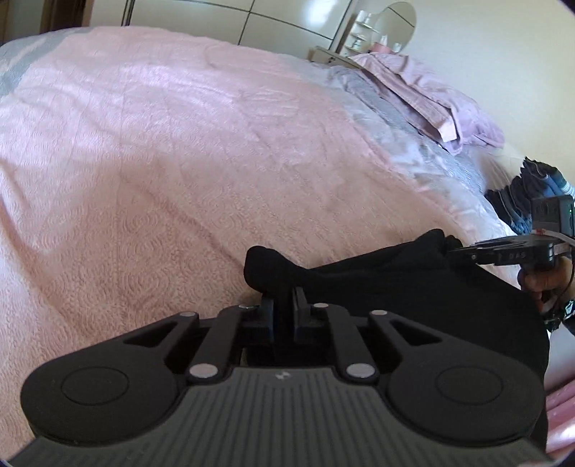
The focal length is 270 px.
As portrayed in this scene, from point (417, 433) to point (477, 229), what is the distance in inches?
21.29

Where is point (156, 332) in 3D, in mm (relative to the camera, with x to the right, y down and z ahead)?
(-43, 36, 80)

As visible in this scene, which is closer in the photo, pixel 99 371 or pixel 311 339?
pixel 99 371

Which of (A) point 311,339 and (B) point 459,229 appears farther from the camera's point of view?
(B) point 459,229

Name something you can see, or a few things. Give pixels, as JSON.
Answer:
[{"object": "black garment", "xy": [395, 294]}, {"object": "pink bedspread", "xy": [179, 143]}]

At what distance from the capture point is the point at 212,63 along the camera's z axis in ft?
2.065

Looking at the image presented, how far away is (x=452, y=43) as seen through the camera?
107.5 cm

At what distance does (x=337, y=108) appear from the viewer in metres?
0.688

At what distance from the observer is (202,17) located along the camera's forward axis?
4.619ft

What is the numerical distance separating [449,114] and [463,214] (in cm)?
57.2

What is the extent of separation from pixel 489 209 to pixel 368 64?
35.79 inches

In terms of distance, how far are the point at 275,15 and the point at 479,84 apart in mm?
1504

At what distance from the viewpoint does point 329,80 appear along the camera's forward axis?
95.7 cm

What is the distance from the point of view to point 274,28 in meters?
1.660

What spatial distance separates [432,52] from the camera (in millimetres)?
1210

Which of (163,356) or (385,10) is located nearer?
(163,356)

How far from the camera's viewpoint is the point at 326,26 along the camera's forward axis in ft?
5.749

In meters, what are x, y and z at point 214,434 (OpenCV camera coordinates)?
(-0.014, 0.042, 0.042)
